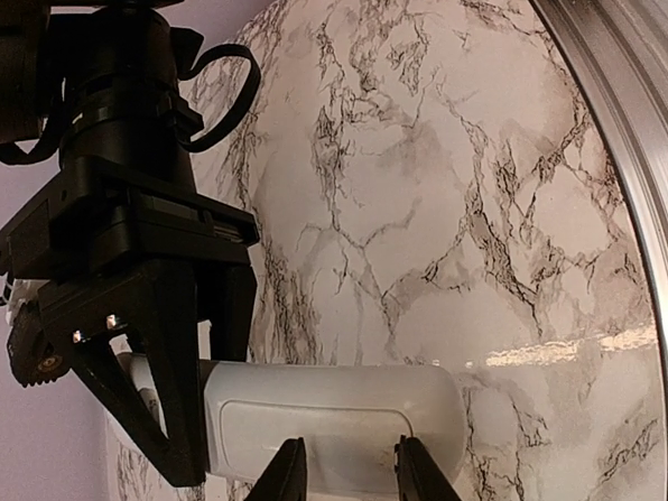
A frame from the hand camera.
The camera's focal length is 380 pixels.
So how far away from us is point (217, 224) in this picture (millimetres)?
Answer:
148 mm.
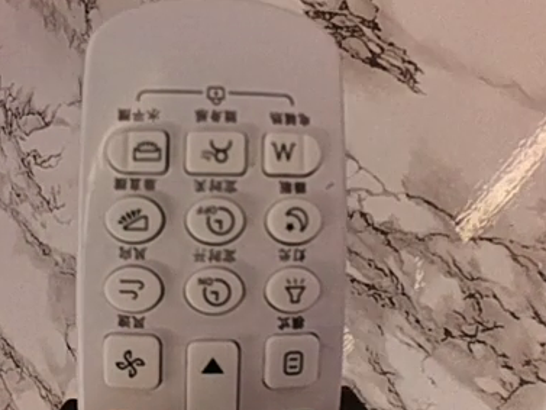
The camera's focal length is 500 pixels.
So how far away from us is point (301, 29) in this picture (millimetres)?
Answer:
86 mm.
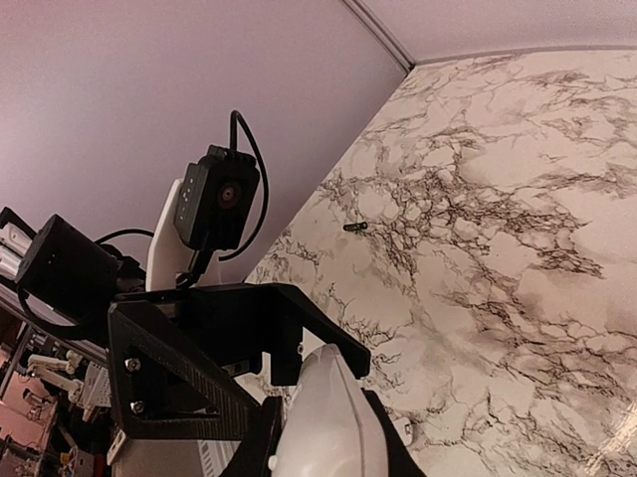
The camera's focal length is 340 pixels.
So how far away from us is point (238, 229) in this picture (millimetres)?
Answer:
188 mm.
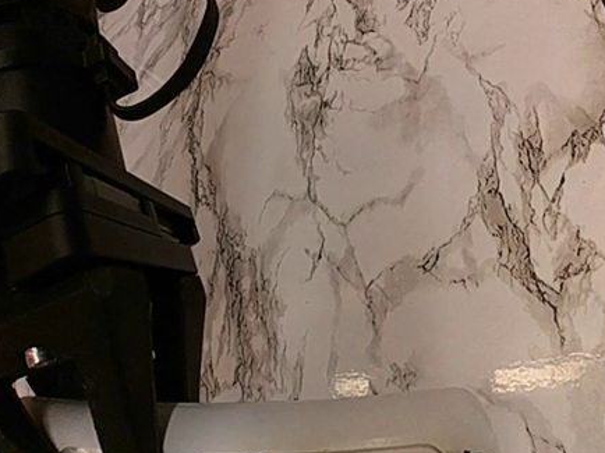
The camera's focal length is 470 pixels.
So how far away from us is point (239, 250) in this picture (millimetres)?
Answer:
316 mm.
